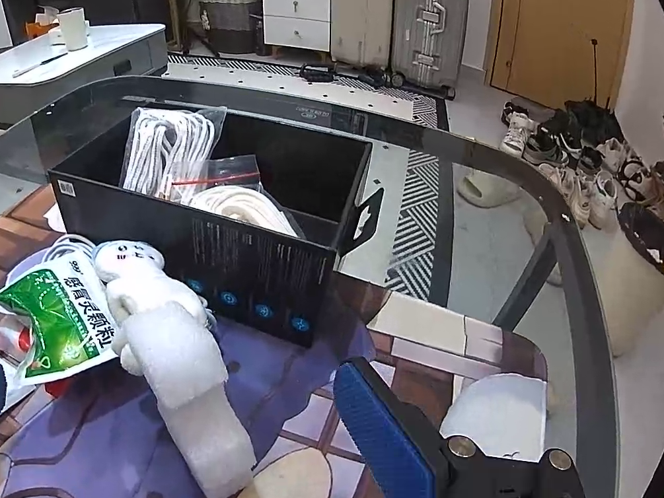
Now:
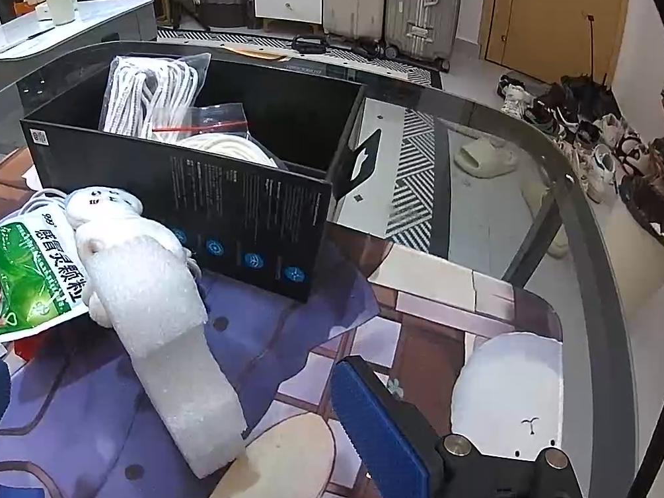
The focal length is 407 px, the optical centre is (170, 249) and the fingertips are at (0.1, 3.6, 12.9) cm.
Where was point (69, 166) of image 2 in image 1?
[94, 217]
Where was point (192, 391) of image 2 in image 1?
[214, 434]
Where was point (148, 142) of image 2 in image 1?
[171, 202]
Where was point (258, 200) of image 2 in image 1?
[270, 260]
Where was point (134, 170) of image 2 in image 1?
[156, 223]
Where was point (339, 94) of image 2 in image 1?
[347, 151]
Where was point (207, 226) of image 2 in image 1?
[223, 280]
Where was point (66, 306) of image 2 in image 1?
[95, 350]
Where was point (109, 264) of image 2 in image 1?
[141, 324]
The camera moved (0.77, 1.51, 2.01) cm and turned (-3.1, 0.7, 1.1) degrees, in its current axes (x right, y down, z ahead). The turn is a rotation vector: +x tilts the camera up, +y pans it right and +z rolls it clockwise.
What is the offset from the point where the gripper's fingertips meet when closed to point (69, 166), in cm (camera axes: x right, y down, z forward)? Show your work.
In image 1: (94, 217)
Lens distortion: too large to triangulate
Depth: about 21.9 cm
Right of the camera: about -5.7 cm
Down from the camera: about -4.6 cm
Offset = (right, down, depth) - fingertips = (-5.7, -4.6, 21.9) - (0.1, 3.6, 12.9) = (-5.8, -8.2, 9.0) cm
Between the fingers? no
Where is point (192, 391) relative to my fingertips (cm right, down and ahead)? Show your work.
In image 1: (214, 434)
Lens distortion: too large to triangulate
Depth: about 11.2 cm
Right of the camera: about 0.6 cm
Down from the camera: about 4.1 cm
Offset = (right, down, depth) - fingertips = (0.6, 4.1, 11.2) - (0.1, 3.6, 12.9) = (0.5, 0.5, -1.7) cm
Between the fingers? yes
